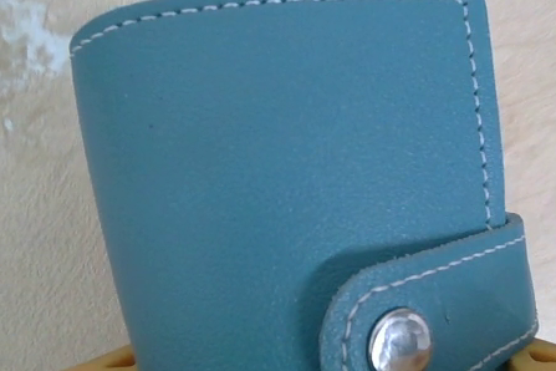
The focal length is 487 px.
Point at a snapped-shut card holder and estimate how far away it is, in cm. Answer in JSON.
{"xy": [298, 197], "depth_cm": 6.5}
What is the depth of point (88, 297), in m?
0.123
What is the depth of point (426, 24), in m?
0.073
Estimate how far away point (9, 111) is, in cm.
12.6
